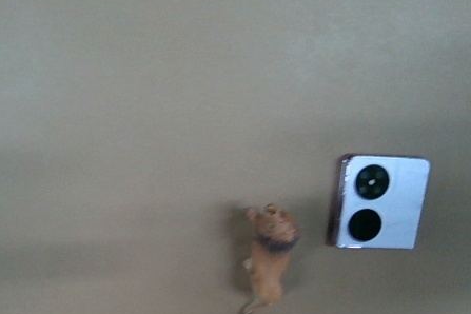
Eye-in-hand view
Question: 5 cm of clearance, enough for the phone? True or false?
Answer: False

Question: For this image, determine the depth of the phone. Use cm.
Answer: Roughly 35.8 cm

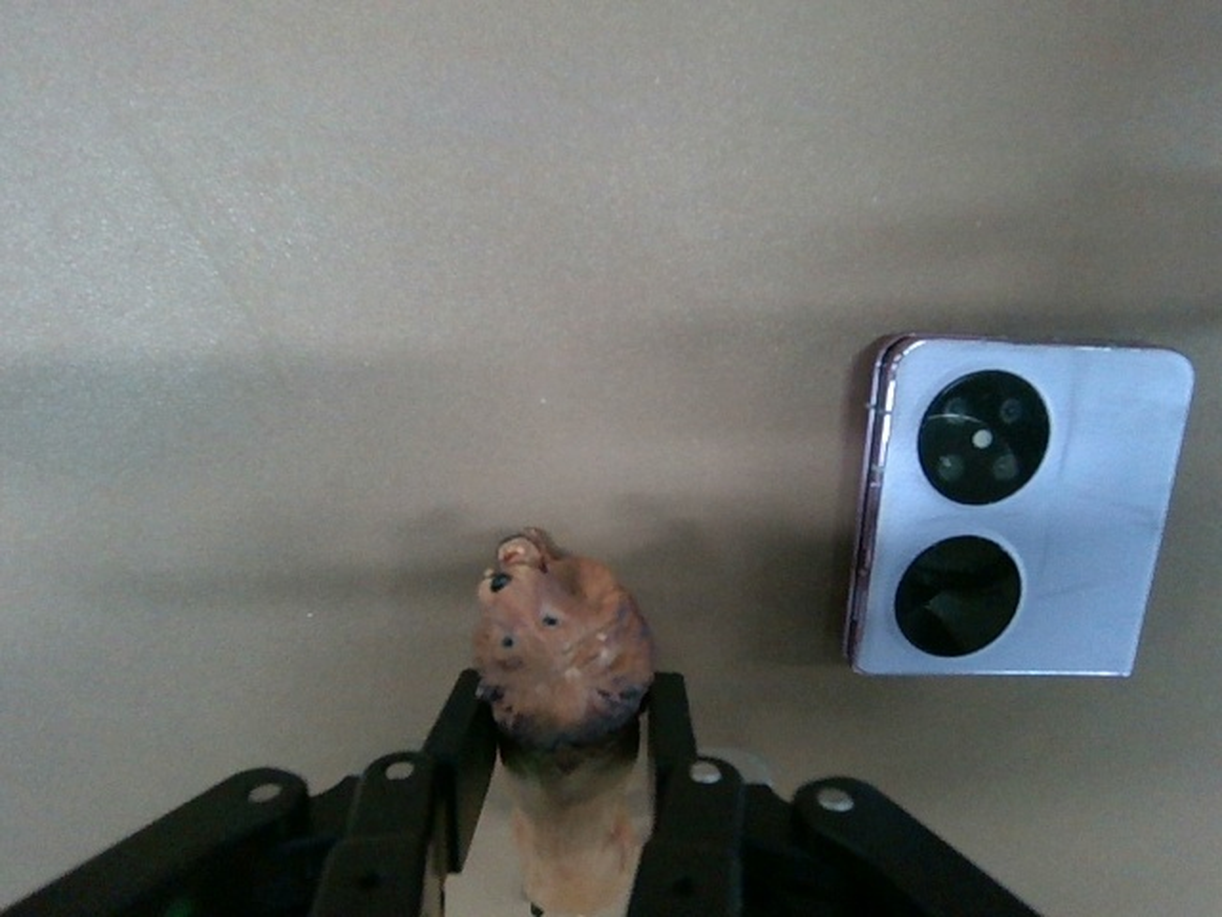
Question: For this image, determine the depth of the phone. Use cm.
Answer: Roughly 17.1 cm

